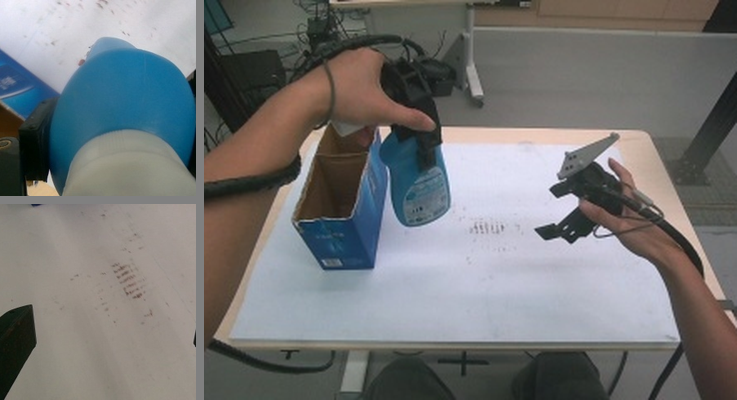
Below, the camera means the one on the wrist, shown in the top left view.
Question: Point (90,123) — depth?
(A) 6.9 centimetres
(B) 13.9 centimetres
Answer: (A)

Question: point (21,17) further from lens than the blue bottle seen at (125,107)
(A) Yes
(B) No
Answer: (A)

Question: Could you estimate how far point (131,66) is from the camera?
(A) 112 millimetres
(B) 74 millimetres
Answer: (B)

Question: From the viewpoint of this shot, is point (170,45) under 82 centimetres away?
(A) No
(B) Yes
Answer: (B)

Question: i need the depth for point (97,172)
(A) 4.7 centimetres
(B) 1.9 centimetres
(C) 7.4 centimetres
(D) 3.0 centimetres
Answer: (A)

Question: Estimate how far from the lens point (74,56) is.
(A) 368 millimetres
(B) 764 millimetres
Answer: (A)

